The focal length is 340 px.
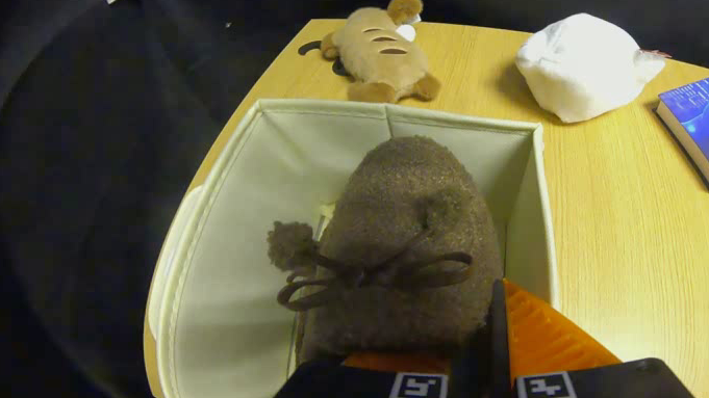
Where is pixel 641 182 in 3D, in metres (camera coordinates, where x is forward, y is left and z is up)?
(0.282, -0.314, 0.010)

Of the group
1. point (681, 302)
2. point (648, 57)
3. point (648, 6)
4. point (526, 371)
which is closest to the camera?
point (526, 371)

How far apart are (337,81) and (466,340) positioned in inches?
17.79

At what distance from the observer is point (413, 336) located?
10.6cm

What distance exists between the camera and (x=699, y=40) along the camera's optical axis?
34.0 centimetres

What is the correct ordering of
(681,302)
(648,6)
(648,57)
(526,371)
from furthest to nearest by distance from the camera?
1. (648,6)
2. (648,57)
3. (681,302)
4. (526,371)

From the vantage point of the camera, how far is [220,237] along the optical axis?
229 millimetres

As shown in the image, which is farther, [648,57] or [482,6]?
[482,6]

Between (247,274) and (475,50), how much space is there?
459 millimetres

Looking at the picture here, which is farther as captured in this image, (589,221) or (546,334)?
(589,221)

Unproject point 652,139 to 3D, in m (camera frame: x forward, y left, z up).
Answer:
(0.298, -0.362, 0.075)

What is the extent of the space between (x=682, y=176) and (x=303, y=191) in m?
0.428

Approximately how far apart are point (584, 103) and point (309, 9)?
57.5 centimetres

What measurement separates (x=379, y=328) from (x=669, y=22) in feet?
2.418

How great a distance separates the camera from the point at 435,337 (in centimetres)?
10.4

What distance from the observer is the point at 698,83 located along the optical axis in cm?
26.0

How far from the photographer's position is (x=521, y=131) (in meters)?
0.182

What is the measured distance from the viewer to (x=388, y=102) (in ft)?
1.253

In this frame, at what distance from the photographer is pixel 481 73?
1.372 feet

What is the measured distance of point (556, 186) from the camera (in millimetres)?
311

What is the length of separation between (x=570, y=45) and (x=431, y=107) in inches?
7.60

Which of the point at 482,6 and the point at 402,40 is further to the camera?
the point at 482,6

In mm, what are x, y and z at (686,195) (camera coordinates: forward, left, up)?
(255, -370, -14)
